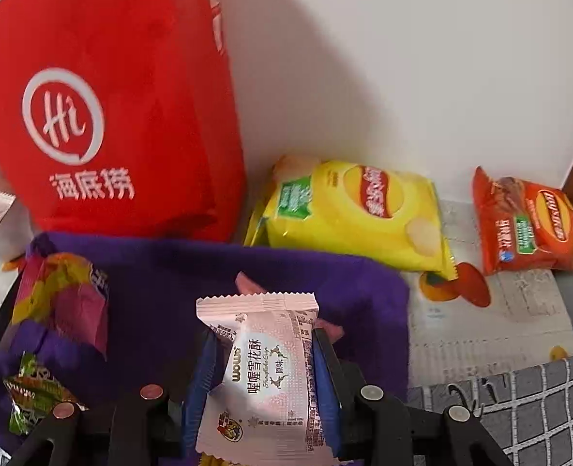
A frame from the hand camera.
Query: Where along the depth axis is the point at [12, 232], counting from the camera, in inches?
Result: 9.5 in
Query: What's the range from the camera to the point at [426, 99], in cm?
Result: 25.3 cm
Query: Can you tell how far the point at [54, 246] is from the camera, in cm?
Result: 23.6 cm
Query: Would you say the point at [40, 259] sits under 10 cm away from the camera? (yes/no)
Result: no
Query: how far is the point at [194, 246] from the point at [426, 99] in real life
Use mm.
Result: 259 mm
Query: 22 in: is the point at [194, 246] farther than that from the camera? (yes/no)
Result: no
